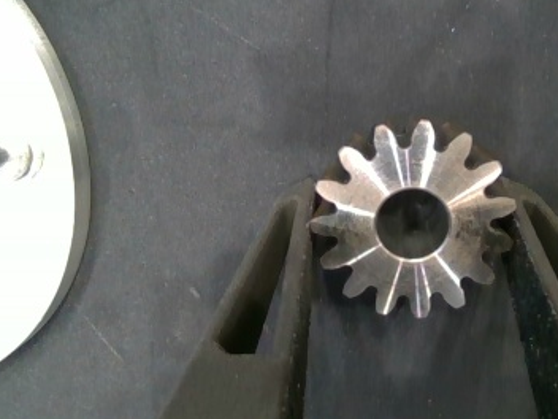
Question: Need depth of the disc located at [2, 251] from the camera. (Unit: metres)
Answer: The disc located at [2, 251] is at a depth of 0.147 m.

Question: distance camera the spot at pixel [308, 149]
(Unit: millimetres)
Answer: Seen from the camera, the spot at pixel [308, 149] lies at a depth of 129 mm.

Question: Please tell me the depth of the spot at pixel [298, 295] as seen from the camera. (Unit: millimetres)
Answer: The spot at pixel [298, 295] appears at a camera distance of 86 mm.

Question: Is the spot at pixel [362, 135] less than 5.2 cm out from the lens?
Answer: no

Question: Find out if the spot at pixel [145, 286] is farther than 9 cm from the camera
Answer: yes

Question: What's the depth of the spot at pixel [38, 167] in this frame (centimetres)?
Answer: The estimated depth of the spot at pixel [38, 167] from the camera is 13.8 cm.

